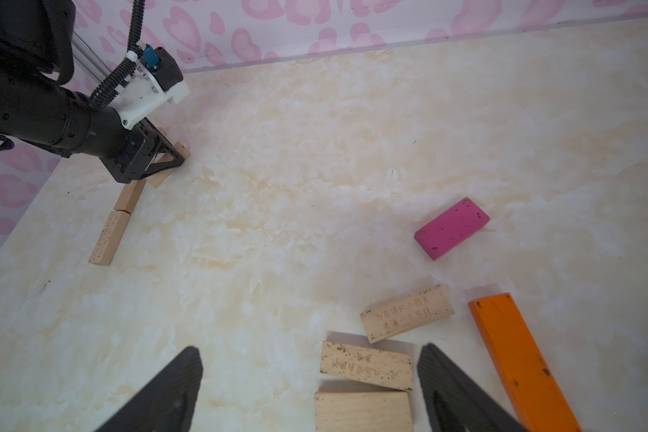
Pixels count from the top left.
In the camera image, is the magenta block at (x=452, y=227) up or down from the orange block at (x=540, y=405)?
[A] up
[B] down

[A]

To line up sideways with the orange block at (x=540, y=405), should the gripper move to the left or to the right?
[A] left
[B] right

[B]

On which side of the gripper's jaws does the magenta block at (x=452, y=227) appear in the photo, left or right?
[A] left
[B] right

[B]

